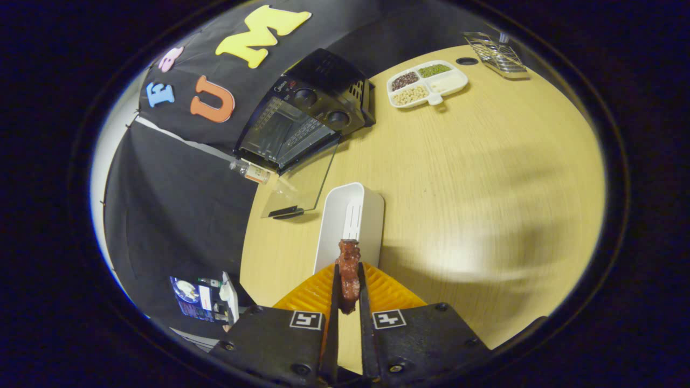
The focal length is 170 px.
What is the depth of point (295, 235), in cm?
36.4
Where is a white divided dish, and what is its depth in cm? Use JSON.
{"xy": [429, 82], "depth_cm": 22.8}
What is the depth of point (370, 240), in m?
0.191
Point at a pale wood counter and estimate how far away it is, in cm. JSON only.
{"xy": [485, 178], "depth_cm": 14.3}
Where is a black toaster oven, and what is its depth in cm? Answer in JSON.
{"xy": [318, 102], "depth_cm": 23.9}
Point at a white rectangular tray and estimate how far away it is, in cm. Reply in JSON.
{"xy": [367, 210], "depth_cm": 19.6}
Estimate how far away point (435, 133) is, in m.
0.214
